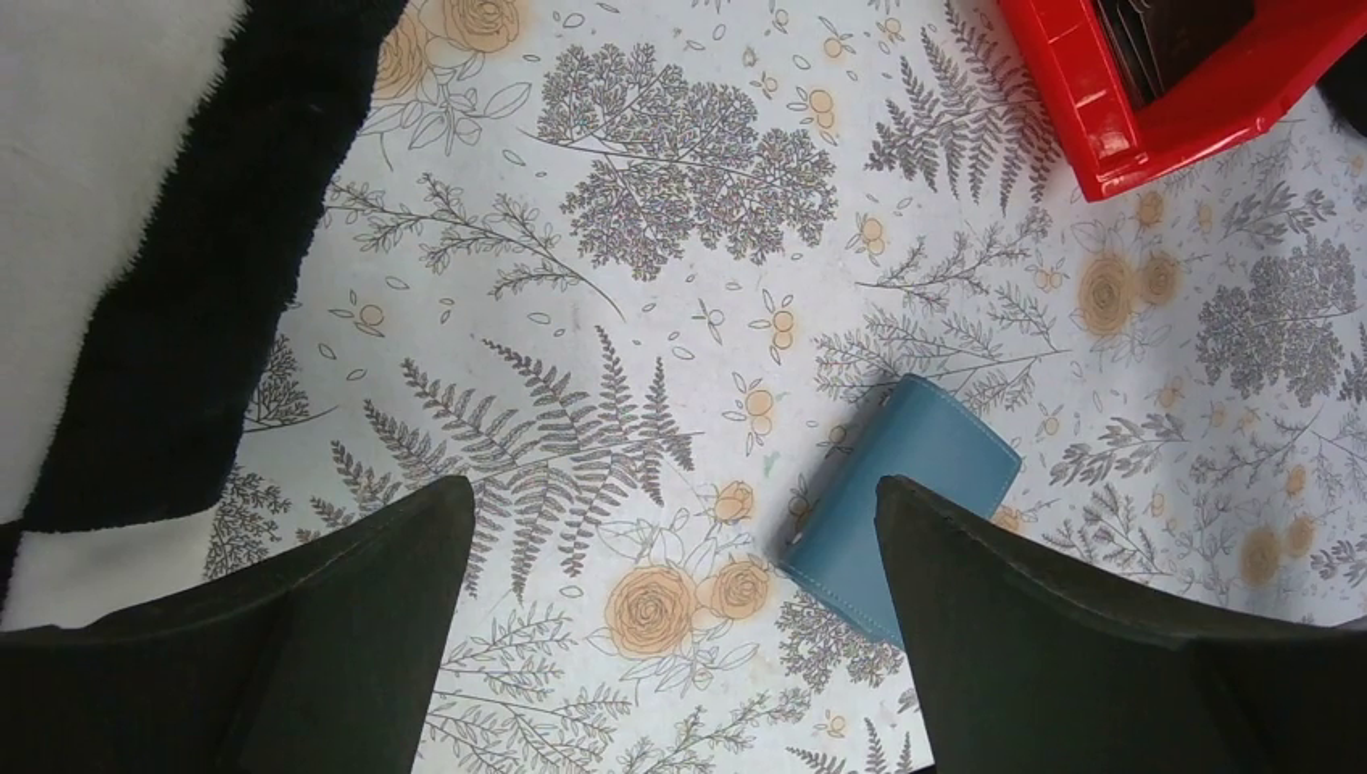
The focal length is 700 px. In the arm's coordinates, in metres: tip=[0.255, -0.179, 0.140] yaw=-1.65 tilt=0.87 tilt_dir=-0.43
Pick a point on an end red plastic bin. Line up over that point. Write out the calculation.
End red plastic bin: at (1127, 145)
Where the gripper would land: (556, 420)
Error right in the image ≈ 0.248 m
Error up in the image ≈ 0.118 m
Image right, in the arm's axes = (cos(yaw), sin(yaw)) = (cos(-1.65), sin(-1.65)) = (-0.079, -0.997)
Image up, in the arm's axes = (-sin(yaw), cos(yaw)) = (0.997, -0.079)
Move = error right · image right + error up · image up = 0.248 · (-0.079, -0.997) + 0.118 · (0.997, -0.079) = (0.098, -0.257) m
Target = tip + move = (0.255, -0.179) + (0.098, -0.257) = (0.353, -0.436) m
Distance to move = √(0.098² + (-0.257)²) = 0.275 m
Lined up to begin with (within 0.02 m)? 0.275 ≥ 0.02, so no
